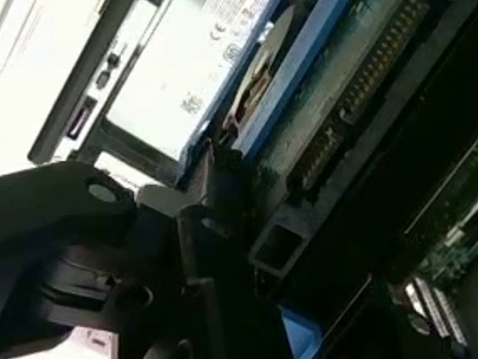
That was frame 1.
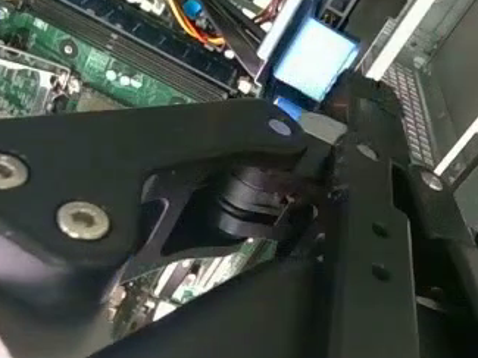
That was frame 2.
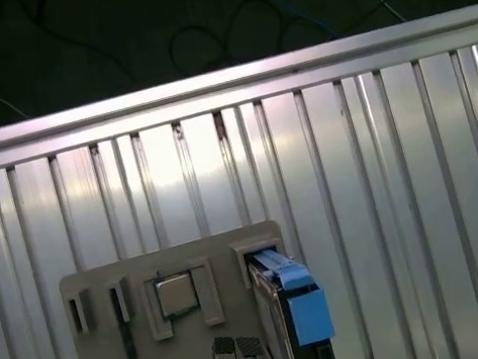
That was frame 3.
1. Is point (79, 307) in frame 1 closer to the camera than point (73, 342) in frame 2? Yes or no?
no
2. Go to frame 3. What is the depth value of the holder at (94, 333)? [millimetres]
345 mm
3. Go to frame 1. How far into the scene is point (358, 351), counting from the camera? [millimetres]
123 mm
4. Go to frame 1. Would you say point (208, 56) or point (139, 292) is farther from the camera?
point (208, 56)
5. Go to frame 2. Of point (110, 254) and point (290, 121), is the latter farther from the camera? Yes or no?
yes
